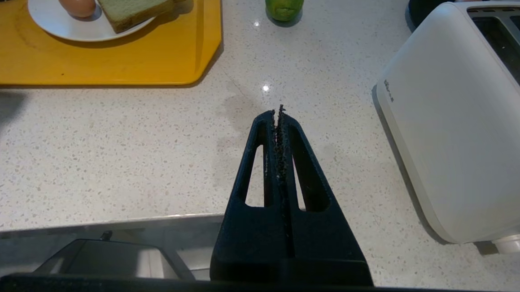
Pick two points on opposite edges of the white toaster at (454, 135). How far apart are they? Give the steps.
Real span ≈ 24.2 cm
Edge pixels: (454, 3), (454, 242)
Span in pixels = 242 - 3 = 239 px
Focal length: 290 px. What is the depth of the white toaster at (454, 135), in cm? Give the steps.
Depth = focal length * real span / span in pixels = 290 * 24.2 / 239 = 29.4 cm
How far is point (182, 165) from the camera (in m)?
0.34
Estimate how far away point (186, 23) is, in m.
0.46
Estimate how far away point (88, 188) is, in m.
0.32
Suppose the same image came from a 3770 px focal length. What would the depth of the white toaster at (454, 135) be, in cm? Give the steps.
Depth = focal length * real span / span in pixels = 3770 * 24.2 / 239 = 381.7 cm
